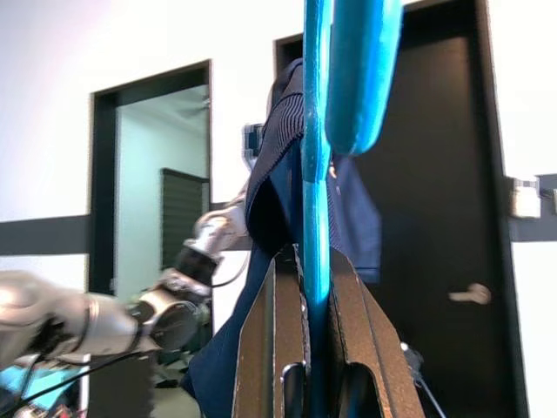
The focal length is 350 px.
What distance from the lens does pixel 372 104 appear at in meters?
0.063

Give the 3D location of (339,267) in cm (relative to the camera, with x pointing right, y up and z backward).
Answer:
(1.5, -1.5, -8.5)

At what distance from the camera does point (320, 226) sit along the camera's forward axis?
0.257ft

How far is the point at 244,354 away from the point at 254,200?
65 mm

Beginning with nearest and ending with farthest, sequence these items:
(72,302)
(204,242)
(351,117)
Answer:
(351,117), (72,302), (204,242)

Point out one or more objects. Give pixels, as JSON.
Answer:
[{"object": "blue hanger", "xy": [315, 219]}]

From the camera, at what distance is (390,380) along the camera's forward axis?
0.060 metres

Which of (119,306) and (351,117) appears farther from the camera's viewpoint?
(119,306)

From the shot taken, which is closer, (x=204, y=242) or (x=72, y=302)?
(x=72, y=302)

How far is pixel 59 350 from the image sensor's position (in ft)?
1.155

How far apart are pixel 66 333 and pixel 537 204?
1.216 metres

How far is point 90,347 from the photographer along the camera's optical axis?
37.3 centimetres

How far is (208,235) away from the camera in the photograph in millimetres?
474

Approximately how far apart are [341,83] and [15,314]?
0.371m

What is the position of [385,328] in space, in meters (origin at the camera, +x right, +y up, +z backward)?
(0.022, -0.025, -0.071)

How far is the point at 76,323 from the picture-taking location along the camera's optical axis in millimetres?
357

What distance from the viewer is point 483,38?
118.5cm
